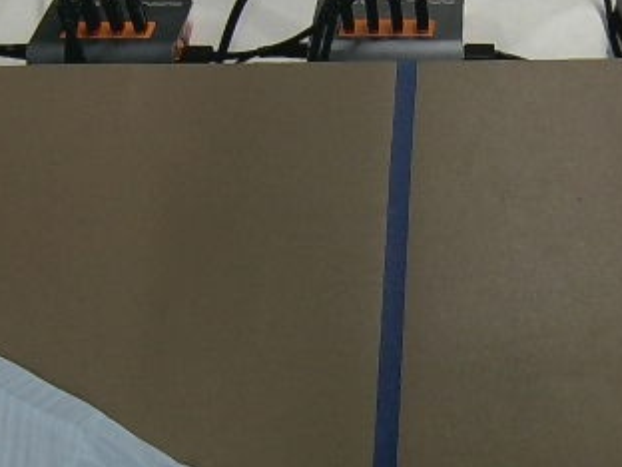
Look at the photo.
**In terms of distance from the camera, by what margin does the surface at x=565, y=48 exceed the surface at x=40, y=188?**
about 0.118 meters

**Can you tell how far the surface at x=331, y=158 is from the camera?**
about 0.445 meters

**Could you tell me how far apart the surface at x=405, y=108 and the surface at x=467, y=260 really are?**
about 0.086 meters

